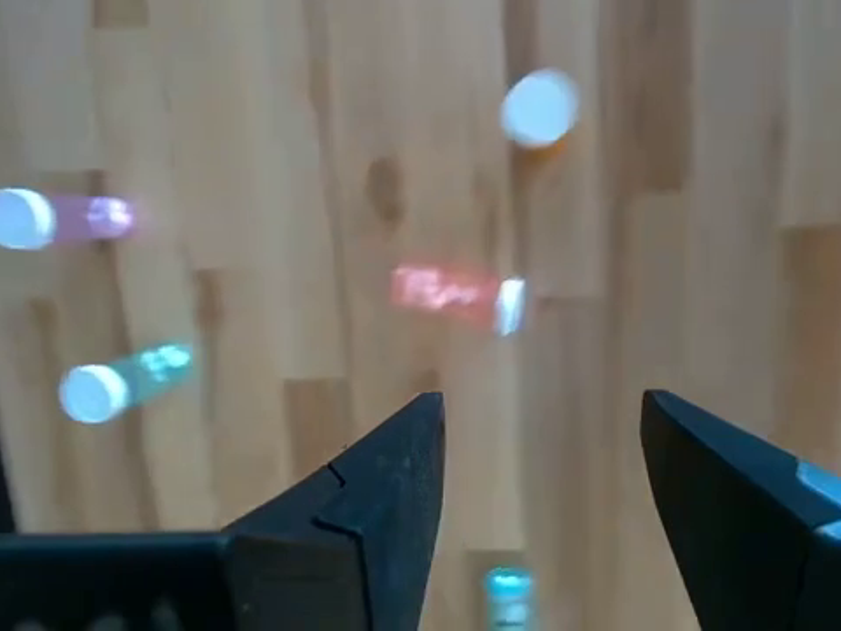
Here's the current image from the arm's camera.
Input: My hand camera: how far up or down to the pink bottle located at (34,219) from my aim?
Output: 8 mm up
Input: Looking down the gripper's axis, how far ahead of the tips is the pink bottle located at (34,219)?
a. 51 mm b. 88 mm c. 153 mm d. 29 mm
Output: c
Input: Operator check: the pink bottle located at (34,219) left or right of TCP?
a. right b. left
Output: b
